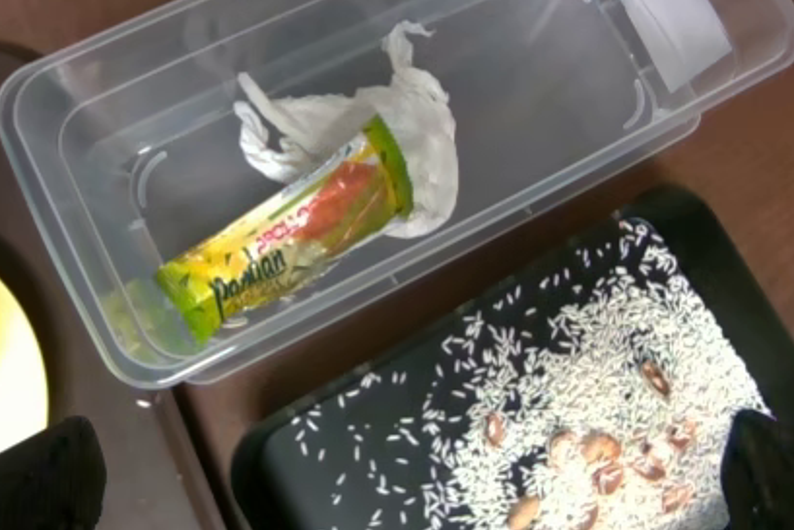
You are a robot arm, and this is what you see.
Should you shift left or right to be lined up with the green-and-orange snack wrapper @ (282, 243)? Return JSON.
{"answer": "left"}
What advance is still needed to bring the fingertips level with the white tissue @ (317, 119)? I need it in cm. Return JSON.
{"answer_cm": 24.3}
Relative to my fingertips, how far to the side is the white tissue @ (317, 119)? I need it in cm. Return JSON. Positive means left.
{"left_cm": 4.3}
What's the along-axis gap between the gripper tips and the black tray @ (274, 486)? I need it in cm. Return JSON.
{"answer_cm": 16.3}
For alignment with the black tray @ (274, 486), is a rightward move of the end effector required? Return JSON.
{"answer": false}
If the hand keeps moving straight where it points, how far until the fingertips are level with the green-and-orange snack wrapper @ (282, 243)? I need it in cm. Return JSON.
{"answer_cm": 20.7}
